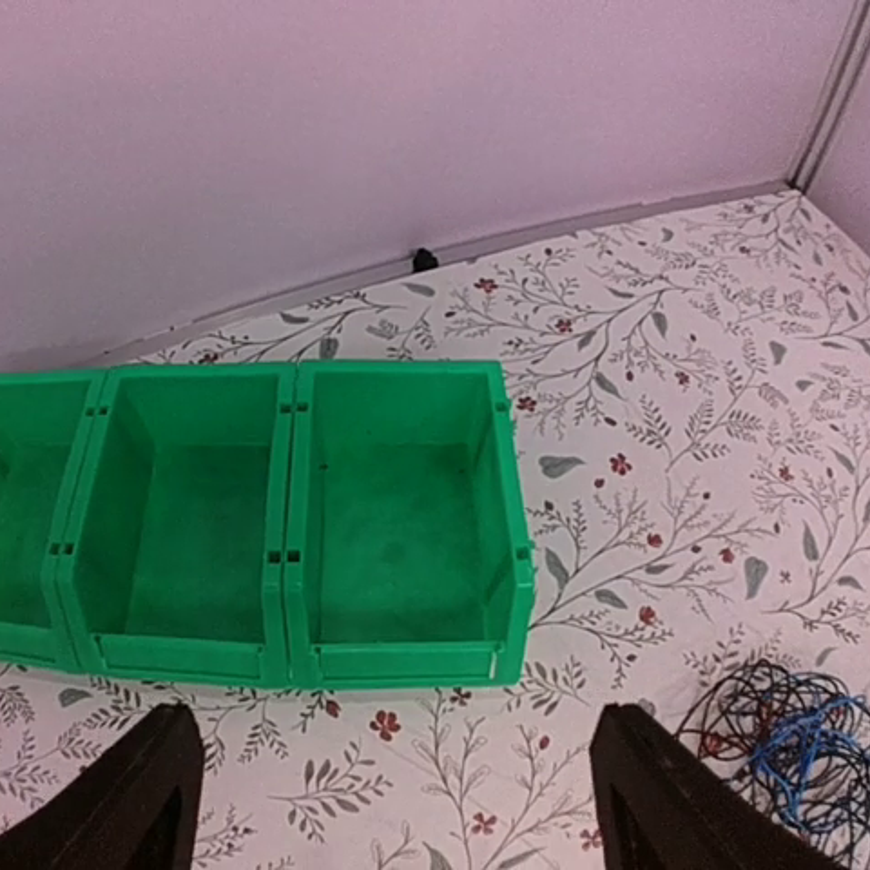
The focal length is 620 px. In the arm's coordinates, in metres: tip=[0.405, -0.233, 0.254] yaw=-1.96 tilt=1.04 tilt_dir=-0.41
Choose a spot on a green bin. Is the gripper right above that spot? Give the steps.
Green bin: pixel (406, 551)
Spot straight below the gripper: (383, 780)
Gap right in the picture ≈ 0.013 m
Gap up in the picture ≈ 0.138 m
Picture right, in the arm's axes = (cos(yaw), sin(yaw)) = (cos(-1.96), sin(-1.96)) = (-0.379, -0.925)
Picture up, in the arm's axes = (-sin(yaw), cos(yaw)) = (0.925, -0.379)
Move = gap right × picture right + gap up × picture up = 0.013 × (-0.379, -0.925) + 0.138 × (0.925, -0.379) = (0.123, -0.064) m
Target = tip + move = (0.405, -0.233) + (0.123, -0.064) = (0.528, -0.297) m
Distance to move = √(0.123² + (-0.064)²) = 0.139 m
Lined up (within 0.02 m)? 0.139 ≥ 0.02, so no
